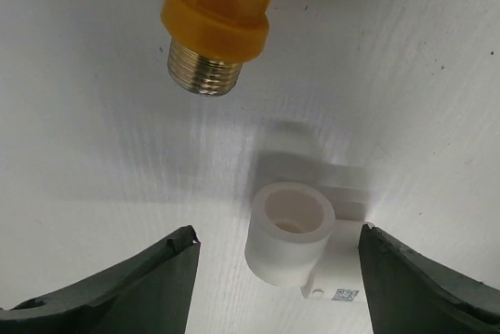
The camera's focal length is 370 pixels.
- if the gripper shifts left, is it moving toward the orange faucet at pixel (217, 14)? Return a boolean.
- True
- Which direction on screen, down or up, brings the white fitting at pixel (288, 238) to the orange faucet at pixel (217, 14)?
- Up
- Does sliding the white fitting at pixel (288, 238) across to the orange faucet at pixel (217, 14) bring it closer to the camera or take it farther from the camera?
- Closer
